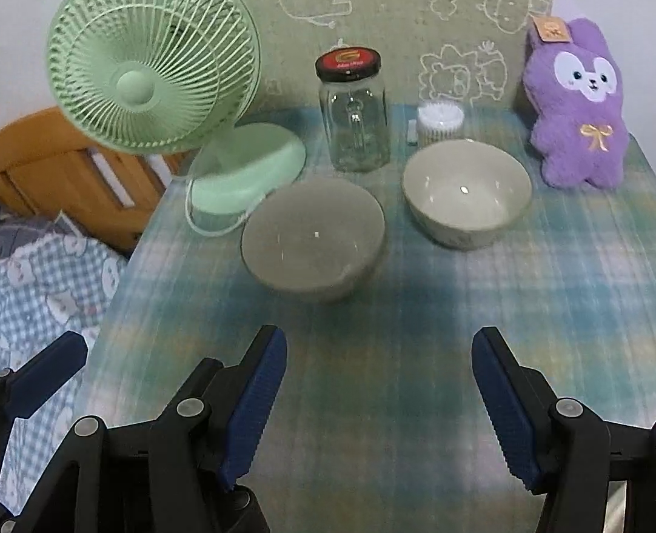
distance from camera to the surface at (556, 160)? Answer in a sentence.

The z-distance from the camera to the surface at (556, 160) is 36.6 centimetres.

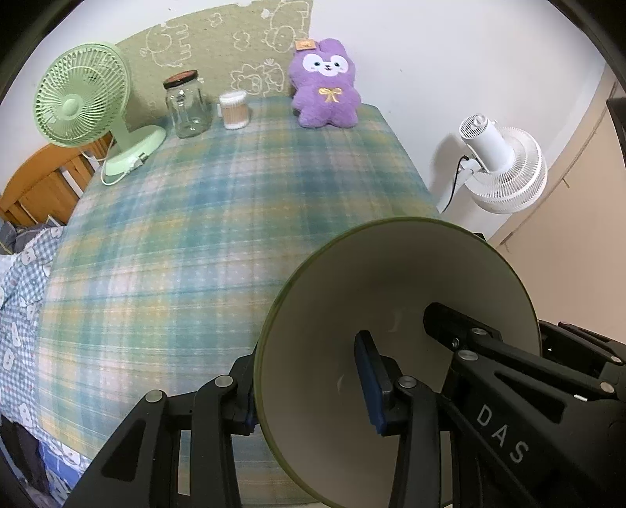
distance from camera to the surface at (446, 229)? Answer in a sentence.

The z-distance from the camera to the surface at (446, 229) is 9.5 centimetres.

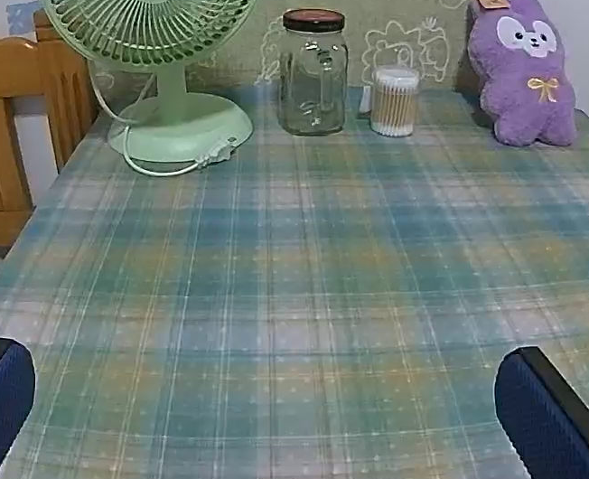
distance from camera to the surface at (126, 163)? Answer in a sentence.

The z-distance from the camera to the surface at (126, 163) is 58.1 centimetres.

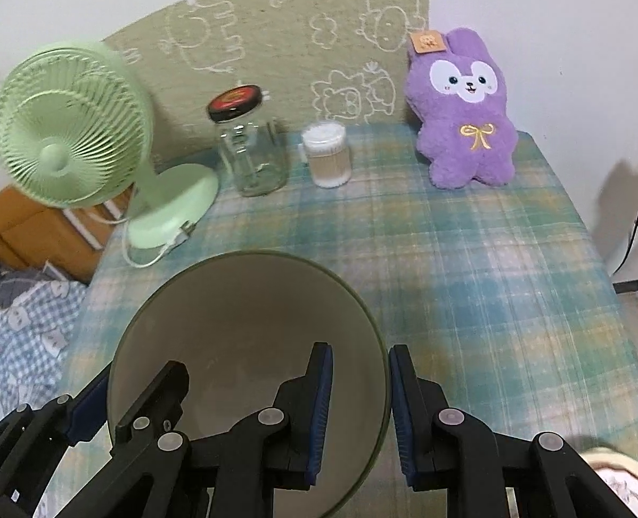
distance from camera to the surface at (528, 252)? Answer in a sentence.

The z-distance from the camera to the surface at (528, 252) is 31.5 centimetres.

